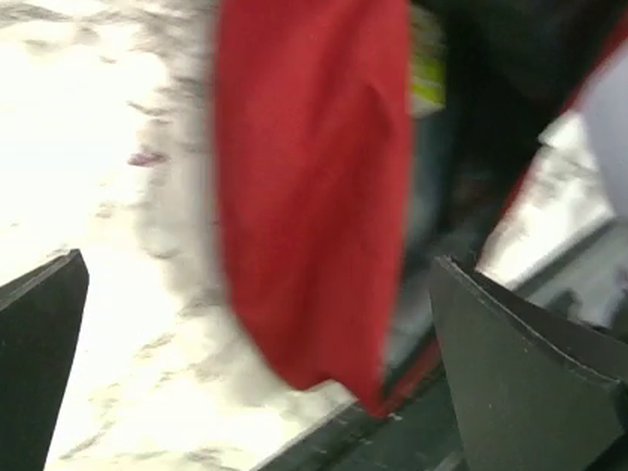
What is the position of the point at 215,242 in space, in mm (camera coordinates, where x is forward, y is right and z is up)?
(380, -64, -4)

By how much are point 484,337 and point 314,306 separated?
0.817 feet

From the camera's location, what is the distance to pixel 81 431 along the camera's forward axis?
31.3cm

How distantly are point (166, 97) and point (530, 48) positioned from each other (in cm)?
23.9

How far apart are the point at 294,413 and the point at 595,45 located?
308mm

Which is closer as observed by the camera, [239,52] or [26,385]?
[26,385]

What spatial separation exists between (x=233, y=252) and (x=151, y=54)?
14.1cm

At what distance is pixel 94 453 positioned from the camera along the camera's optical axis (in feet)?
1.037

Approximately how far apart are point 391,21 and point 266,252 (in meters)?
0.154

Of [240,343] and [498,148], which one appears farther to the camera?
[498,148]

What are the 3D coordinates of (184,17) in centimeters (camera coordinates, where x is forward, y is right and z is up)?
(38.5, -8.8, 14.9)

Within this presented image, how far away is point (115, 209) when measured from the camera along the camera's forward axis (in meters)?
0.339

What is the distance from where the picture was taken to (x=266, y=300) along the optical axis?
35.5 centimetres

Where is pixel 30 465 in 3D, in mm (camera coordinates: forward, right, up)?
(116, -57, -46)

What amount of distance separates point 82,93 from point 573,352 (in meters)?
0.318

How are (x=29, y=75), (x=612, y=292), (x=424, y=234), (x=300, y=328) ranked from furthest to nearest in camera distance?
(x=612, y=292) → (x=424, y=234) → (x=300, y=328) → (x=29, y=75)

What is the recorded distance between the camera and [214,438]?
0.363m

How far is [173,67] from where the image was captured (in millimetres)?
375

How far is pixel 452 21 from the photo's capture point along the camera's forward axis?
400 millimetres

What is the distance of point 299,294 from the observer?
361mm

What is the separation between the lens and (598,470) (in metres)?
0.076

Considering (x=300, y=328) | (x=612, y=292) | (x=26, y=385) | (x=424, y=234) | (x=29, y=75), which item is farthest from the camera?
(x=612, y=292)
